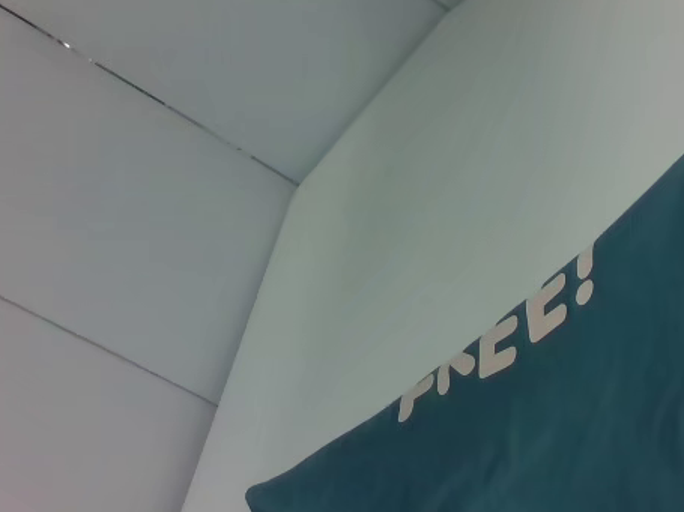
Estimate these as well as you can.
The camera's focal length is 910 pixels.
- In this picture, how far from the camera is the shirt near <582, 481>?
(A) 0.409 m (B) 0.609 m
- (A)
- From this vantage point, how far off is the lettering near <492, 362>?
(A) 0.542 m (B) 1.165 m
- (A)
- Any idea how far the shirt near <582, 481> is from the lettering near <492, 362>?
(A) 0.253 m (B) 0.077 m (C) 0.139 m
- (C)
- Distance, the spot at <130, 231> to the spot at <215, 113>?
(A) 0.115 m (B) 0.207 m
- (B)
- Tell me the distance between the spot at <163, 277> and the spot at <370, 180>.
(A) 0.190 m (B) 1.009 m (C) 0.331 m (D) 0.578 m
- (C)
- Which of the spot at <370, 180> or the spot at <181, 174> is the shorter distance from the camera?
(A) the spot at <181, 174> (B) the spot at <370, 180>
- (B)
